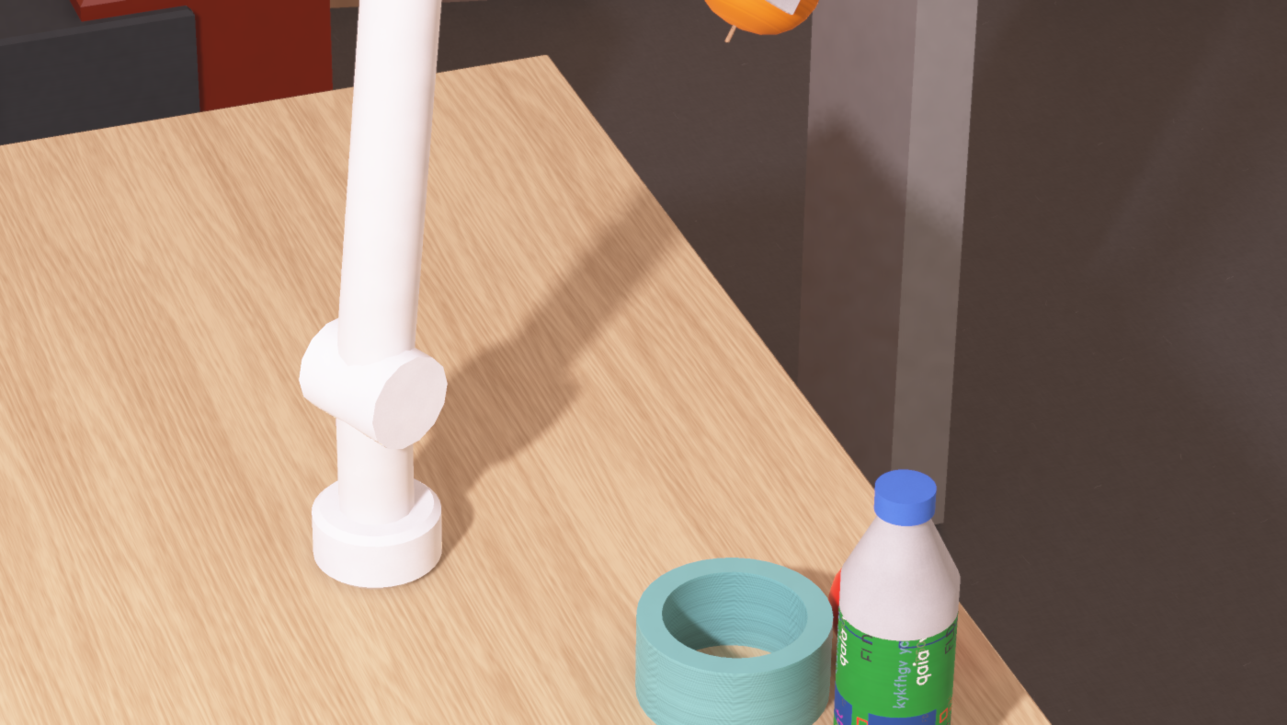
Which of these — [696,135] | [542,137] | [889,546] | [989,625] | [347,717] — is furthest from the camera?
[696,135]

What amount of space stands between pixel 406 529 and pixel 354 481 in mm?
39

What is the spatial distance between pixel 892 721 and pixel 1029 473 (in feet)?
5.798

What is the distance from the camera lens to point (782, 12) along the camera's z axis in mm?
2219

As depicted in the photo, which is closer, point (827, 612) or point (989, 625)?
point (827, 612)

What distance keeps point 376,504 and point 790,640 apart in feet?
0.776

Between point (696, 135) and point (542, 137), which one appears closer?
point (542, 137)

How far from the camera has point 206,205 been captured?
99.17 inches

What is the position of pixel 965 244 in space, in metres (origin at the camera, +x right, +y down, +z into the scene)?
(0.330, -0.121, 4.091)

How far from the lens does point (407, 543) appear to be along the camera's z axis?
2158mm

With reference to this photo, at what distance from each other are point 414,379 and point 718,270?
1.937 m

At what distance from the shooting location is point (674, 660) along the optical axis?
80.43 inches

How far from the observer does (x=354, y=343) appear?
2.108 m

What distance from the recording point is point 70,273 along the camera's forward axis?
2447mm

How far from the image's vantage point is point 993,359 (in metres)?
3.907

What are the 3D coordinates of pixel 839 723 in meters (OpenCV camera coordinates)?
(0.099, 0.182, 2.013)

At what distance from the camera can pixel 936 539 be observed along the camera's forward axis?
195.9cm
